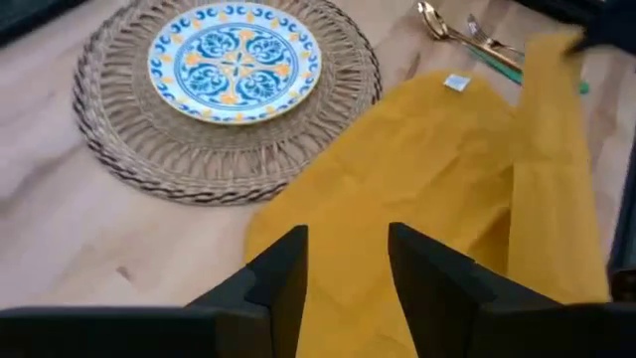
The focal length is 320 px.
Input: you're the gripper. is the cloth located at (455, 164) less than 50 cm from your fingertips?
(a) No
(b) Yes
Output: (b) Yes
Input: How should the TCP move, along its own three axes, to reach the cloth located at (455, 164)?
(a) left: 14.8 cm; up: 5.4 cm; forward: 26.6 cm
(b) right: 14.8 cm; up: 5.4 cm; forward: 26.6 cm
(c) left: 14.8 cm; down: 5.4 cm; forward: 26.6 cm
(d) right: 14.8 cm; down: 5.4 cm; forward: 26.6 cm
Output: (d) right: 14.8 cm; down: 5.4 cm; forward: 26.6 cm
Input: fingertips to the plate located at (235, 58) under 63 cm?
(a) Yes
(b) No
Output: (a) Yes
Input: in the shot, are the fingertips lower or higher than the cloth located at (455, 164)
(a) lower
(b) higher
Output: (a) lower
